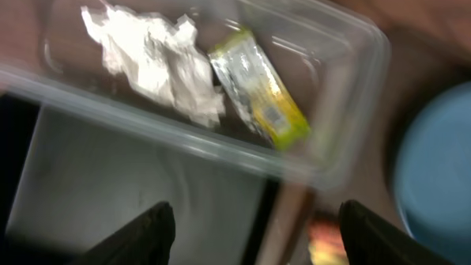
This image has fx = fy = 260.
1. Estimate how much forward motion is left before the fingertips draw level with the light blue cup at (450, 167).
Around 185 millimetres
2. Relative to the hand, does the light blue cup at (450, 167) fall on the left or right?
Right
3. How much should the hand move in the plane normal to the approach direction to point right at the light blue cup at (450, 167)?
Right 240 millimetres, down 114 millimetres
